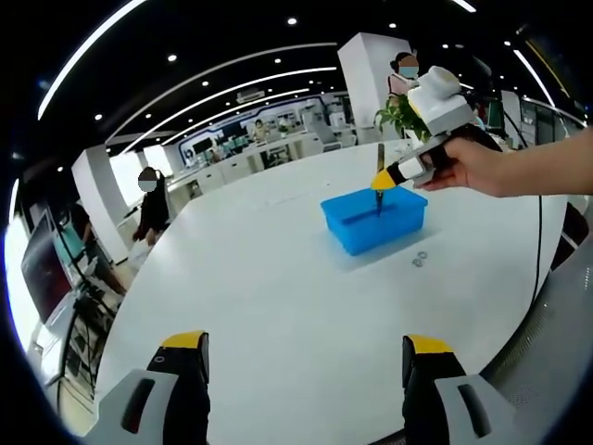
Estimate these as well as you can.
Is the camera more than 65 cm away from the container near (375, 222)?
no
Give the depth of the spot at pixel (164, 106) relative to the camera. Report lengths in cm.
254.6 cm
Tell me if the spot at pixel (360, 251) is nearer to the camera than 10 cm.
no
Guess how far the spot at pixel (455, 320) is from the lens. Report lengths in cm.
16.7 cm
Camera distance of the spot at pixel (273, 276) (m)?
0.313 m
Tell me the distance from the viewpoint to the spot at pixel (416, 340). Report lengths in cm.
8.9 cm
